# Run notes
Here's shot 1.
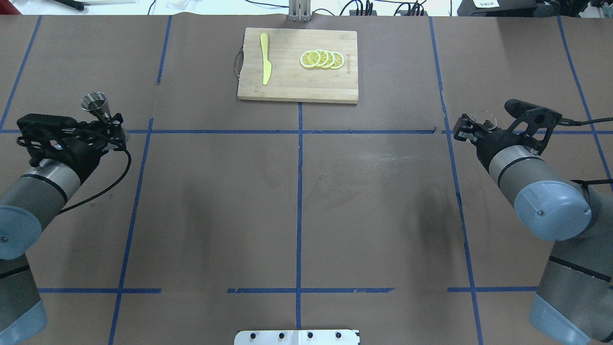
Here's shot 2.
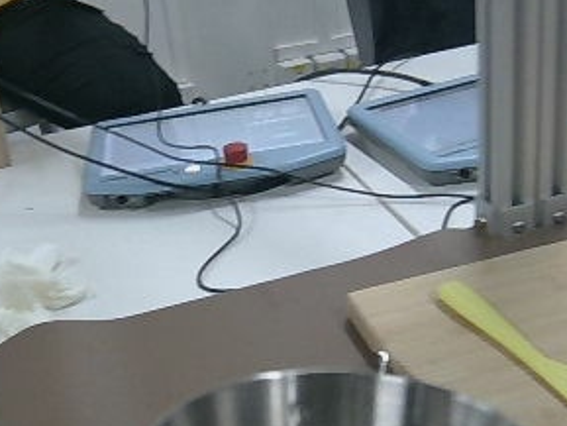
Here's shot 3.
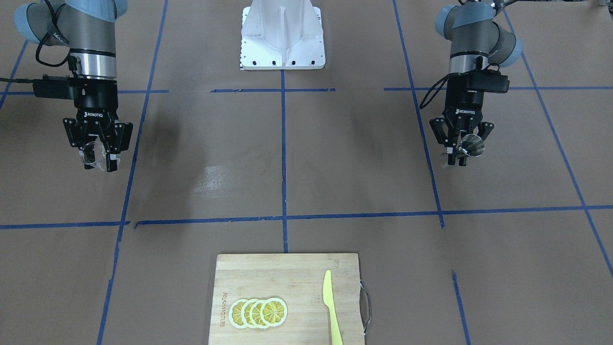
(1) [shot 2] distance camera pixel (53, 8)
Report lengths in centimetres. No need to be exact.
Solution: 141
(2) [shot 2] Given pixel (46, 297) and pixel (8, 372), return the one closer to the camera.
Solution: pixel (8, 372)
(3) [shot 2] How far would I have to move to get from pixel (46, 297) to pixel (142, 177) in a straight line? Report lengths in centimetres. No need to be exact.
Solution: 24
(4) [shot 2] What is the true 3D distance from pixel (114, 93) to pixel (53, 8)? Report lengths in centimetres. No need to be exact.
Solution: 18
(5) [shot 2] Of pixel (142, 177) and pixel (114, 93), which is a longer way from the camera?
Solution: pixel (114, 93)
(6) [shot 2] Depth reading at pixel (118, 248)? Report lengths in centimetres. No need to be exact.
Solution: 89
